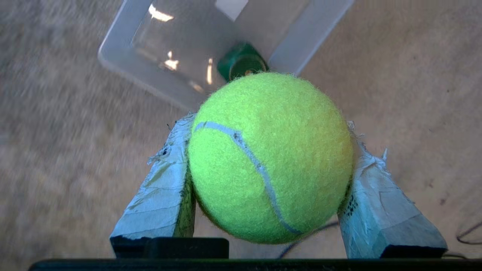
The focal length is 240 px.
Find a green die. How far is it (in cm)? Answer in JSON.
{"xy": [241, 64], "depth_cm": 27.5}
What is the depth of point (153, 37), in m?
0.29
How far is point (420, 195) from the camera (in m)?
0.53
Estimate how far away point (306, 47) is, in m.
0.28
